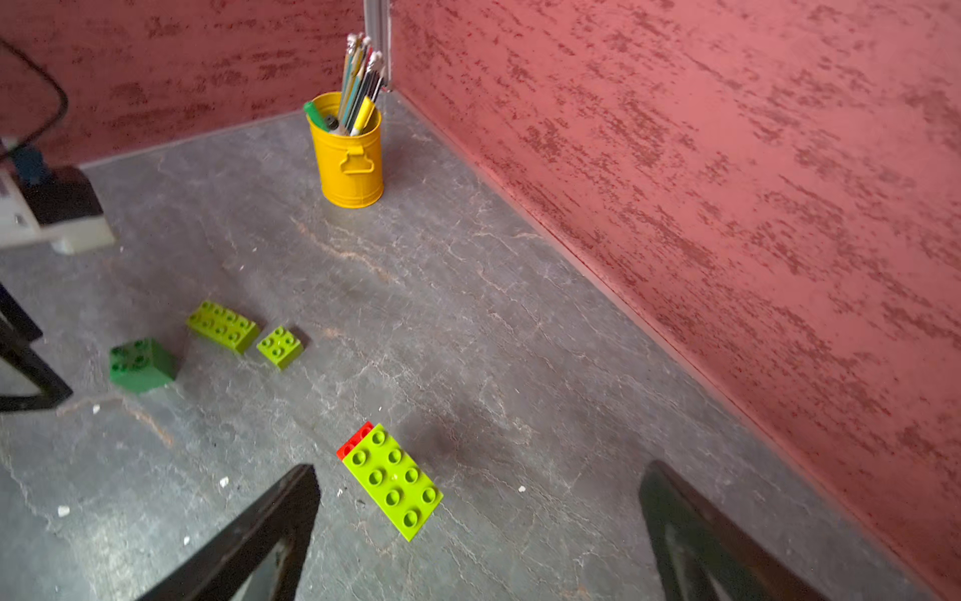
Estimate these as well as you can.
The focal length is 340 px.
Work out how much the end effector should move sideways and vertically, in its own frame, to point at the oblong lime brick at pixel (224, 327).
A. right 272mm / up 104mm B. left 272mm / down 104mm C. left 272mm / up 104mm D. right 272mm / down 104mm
B
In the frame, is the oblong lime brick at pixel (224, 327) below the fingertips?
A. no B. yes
A
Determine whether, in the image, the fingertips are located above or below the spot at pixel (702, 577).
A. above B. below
A
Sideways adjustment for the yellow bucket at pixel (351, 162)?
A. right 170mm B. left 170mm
B
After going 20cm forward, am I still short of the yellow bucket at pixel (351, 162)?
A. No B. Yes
B
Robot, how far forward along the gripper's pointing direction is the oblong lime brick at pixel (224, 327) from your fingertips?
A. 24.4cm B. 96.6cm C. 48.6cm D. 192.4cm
A
